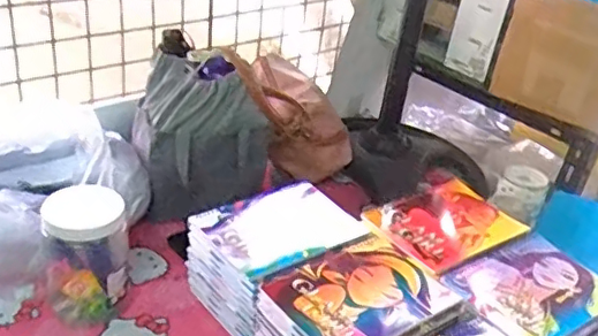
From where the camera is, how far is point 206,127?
986 millimetres

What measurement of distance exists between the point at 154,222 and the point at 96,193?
162 mm

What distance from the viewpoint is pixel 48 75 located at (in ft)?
3.28

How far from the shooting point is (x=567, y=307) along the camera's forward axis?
0.80 meters

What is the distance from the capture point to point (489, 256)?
0.87 metres

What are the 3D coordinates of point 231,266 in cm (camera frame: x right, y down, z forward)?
(-8.4, 12.2, 81.3)

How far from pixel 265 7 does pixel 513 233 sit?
0.61 meters

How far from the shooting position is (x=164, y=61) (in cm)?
101.7

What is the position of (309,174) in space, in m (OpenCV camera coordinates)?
(0.018, 0.011, 1.165)

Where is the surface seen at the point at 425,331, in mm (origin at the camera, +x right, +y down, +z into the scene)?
(143, 185, 737)

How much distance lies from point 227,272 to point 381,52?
0.77 metres

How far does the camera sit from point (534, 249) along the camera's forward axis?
2.925 ft

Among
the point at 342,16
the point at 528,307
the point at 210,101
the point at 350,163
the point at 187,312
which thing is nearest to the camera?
the point at 528,307

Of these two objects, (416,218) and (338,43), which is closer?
(416,218)

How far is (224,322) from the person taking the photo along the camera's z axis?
0.87 metres

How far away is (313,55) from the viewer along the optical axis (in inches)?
53.68

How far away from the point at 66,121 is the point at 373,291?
57.7cm

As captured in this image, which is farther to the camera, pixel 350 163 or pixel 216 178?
pixel 350 163

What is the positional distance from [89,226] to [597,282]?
0.65m

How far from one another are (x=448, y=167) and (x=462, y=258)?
0.43 m

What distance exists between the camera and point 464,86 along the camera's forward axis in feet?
4.32

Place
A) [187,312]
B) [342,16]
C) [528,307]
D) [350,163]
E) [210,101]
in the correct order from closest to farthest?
1. [528,307]
2. [187,312]
3. [210,101]
4. [350,163]
5. [342,16]

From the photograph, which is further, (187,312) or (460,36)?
(460,36)
